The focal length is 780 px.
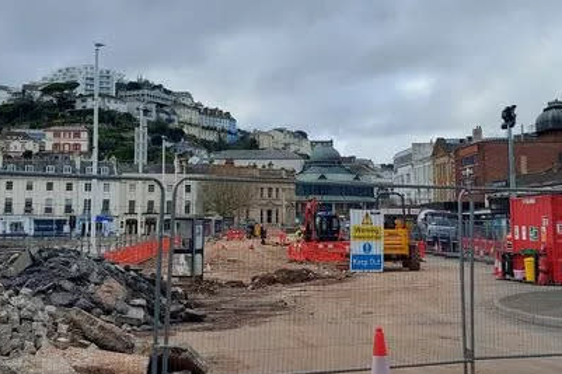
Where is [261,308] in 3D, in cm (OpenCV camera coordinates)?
(-54, 316, 2076)

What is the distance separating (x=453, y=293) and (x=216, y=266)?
17192mm

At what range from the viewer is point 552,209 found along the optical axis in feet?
81.7

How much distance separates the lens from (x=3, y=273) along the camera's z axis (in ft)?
58.7

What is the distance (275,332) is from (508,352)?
4.70 m

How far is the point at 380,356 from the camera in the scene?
7413mm

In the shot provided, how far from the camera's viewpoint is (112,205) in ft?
130

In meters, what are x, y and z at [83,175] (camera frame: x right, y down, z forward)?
(-1.85, -0.10, 7.23)

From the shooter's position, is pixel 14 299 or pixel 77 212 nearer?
pixel 14 299

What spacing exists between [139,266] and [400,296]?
28.4 ft

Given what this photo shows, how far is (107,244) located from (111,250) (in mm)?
1364

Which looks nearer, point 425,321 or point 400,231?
point 425,321

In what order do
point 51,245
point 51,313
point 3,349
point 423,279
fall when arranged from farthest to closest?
point 423,279 > point 51,245 > point 51,313 > point 3,349

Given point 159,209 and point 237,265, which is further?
point 237,265

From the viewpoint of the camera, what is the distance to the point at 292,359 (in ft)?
39.3

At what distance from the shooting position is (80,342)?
1062 centimetres

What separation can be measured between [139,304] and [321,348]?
571cm

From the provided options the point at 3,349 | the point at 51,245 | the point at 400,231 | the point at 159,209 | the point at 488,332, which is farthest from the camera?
the point at 400,231

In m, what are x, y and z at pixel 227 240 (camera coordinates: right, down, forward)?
(-3.80, 3.70, 55.33)

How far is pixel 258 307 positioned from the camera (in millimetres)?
21083

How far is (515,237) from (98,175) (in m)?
22.1

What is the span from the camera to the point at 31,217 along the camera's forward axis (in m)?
12.3

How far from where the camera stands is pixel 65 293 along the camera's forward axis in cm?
1652
